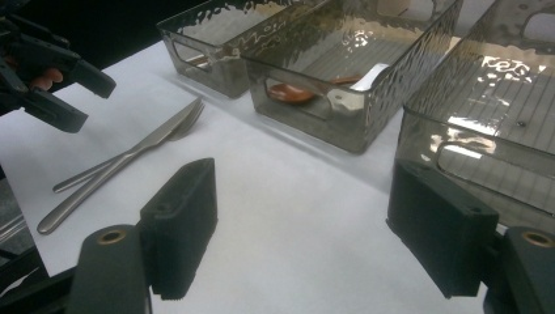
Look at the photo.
What's the straight distance from the surface at (484, 56) over to the fork seen at (183, 124)?
A: 15.7 in B: 10.1 in
A
Along the viewing direction, how far away is the surface at (401, 41)?
A: 16.8 in B: 27.7 in
A
Please identify which of the surface at (219, 189) and the fork seen at (183, 124) is nearest the camera.
A: the fork seen at (183, 124) B: the surface at (219, 189)
B
